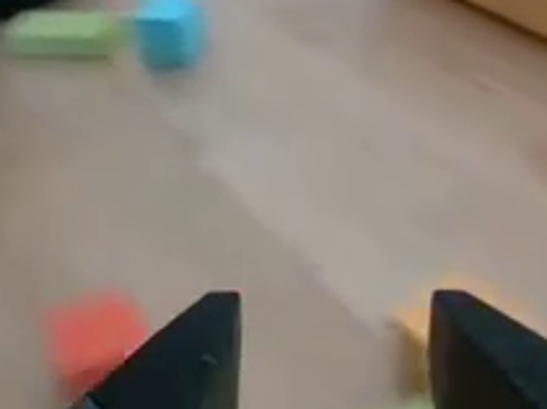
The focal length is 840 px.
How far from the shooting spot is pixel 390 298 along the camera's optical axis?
1.018 ft

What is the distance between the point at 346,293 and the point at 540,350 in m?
0.229

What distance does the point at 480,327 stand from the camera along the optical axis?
0.093 m

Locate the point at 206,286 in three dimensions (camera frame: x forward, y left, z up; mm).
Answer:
(327, 26, -31)

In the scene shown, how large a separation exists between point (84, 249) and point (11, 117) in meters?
0.122

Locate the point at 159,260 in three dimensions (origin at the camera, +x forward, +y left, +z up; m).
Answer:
(0.342, 0.046, -0.022)

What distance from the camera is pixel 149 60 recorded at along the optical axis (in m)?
0.458

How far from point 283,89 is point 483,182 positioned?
0.120 metres

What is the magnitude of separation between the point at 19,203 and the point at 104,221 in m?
0.047

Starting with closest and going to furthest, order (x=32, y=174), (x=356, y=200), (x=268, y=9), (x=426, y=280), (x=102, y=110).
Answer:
1. (x=426, y=280)
2. (x=356, y=200)
3. (x=32, y=174)
4. (x=102, y=110)
5. (x=268, y=9)

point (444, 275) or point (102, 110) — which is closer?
point (444, 275)

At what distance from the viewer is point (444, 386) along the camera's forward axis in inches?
3.86

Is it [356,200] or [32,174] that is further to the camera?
[32,174]

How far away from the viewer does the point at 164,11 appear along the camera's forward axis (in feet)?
1.454

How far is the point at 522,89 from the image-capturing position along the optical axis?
0.398 meters

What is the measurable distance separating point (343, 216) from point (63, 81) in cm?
19.6

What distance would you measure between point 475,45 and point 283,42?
0.102 meters

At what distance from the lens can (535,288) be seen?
0.304 metres

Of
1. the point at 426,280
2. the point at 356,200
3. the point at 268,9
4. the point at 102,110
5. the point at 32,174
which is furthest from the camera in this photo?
the point at 268,9

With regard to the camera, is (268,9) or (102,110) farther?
(268,9)

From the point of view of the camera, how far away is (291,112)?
408mm

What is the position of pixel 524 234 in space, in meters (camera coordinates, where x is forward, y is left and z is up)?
(0.326, -0.096, -0.011)

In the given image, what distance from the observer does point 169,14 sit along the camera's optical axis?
0.440 meters
